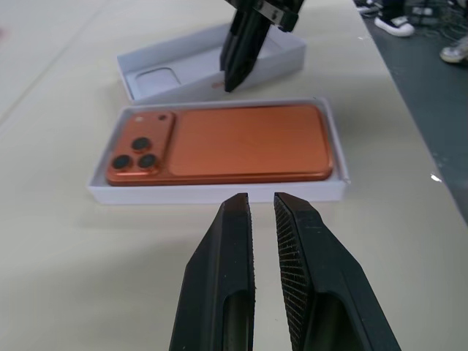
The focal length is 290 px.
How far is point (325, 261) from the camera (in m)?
0.063
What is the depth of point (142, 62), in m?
0.326
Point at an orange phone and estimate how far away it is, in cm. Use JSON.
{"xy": [176, 139], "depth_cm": 22.2}
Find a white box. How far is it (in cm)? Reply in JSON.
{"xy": [330, 189], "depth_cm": 19.6}
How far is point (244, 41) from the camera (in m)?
0.235
